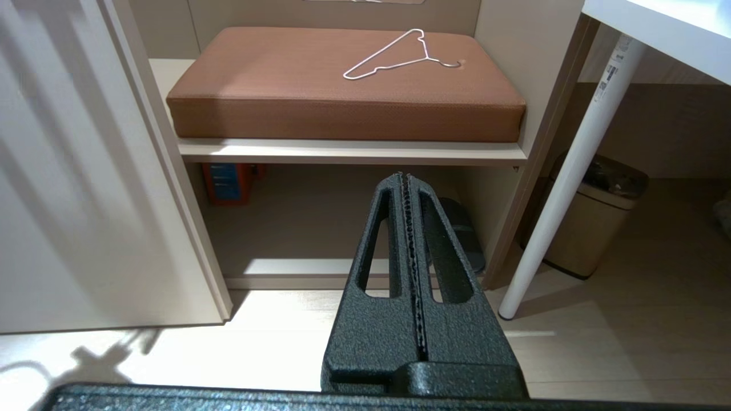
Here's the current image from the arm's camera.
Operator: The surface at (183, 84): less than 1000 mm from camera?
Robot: Yep
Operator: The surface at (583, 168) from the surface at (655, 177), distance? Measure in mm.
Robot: 1041
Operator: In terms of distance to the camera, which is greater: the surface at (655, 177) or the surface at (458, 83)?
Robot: surface at (655, 177)
